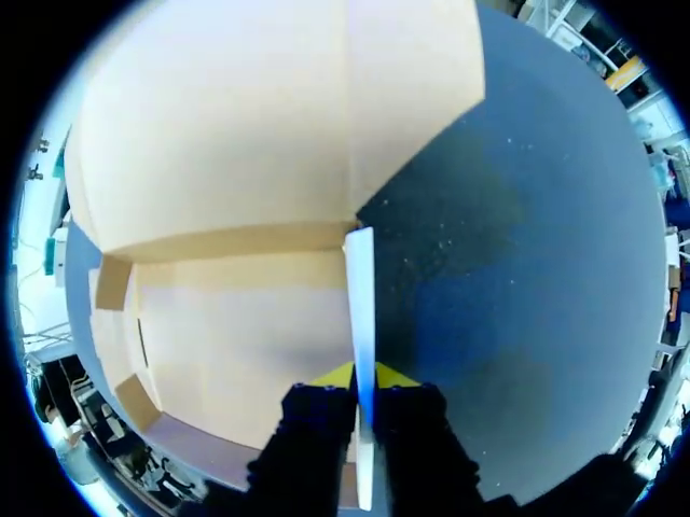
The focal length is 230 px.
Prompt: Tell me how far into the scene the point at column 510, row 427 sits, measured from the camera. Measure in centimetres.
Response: Maybe 10.4cm.

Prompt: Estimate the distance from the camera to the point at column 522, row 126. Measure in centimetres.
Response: 10.1cm.

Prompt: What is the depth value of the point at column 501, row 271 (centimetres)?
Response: 10.4cm.

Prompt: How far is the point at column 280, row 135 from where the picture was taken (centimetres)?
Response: Somewhere near 10.2cm.

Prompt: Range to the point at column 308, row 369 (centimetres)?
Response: I'd say 10.8cm.

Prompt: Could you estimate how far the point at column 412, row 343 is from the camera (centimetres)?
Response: Its depth is about 10.8cm.

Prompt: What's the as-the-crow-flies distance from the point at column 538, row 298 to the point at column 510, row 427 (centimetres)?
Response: Straight line: 9.1cm.

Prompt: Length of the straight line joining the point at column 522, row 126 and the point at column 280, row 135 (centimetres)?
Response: That's roughly 16.0cm.

